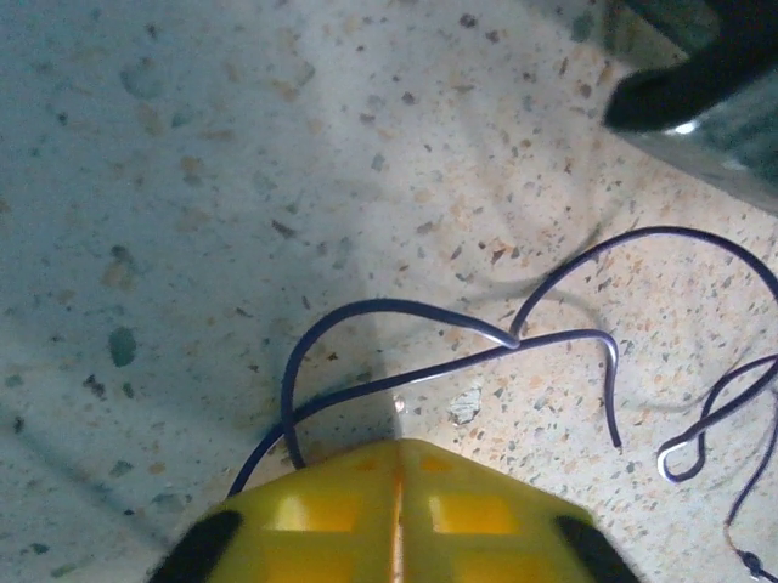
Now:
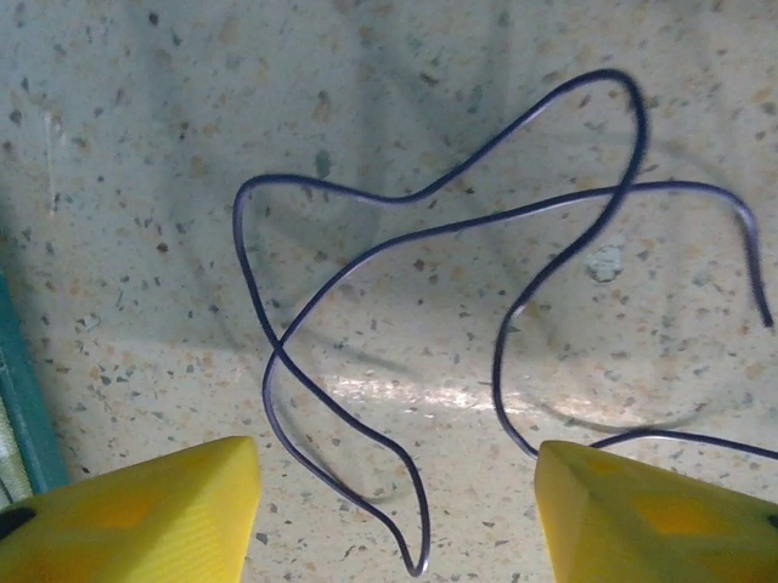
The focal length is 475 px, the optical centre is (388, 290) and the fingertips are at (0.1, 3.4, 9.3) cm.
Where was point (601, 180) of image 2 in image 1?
[467, 330]
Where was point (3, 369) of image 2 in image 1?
out of view
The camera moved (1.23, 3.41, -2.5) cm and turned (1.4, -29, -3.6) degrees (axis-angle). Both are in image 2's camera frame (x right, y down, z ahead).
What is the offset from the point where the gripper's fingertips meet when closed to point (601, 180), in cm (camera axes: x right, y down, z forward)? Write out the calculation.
Same point in image 1: (467, 330)
Lens distortion: small
Corrected for the turn = (467, 330) rotated by (-1.4, 29, 3.6) degrees = (761, 369)
Disparity in y = 369 - 180 = 189 px
Pixels from centre = 369 - 290 = 79 px
Depth = (focal length * move down - pixels from centre * move ahead) / disparity = (475 * 3.41 - 79 * (-2.5)) / 189 = (1619.75 - (-197.5)) / 189 = 1817.25 / 189 = 9.6 cm
Right of the camera = (x - centre x) * depth / focal length = (601 - 388) * 9.6 / 475 = 4.3 cm
Down from the camera = (y - centre y) * depth / focal length = (180 - 290) * 9.6 / 475 = -2.2 cm
Offset = (right, down, depth) - fingertips = (4.3, -2.2, 9.6) - (0.1, 3.4, 9.3) = (4.2, -5.6, 0.3) cm
Between the fingers? no
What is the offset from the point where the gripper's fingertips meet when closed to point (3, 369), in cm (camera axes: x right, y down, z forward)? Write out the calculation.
Same point in image 1: out of view, so can't triangulate
Depth ~ 10.2 cm
Right of the camera = (x - centre x) * depth / focal length = (3 - 388) * 10.2 / 475 = -8.3 cm
Down from the camera = (y - centre y) * depth / focal length = (369 - 290) * 10.2 / 475 = 1.7 cm
Offset = (right, down, depth) - fingertips = (-8.3, 1.7, 10.2) - (0.1, 3.4, 9.3) = (-8.4, -1.7, 0.9) cm
Between the fingers? no
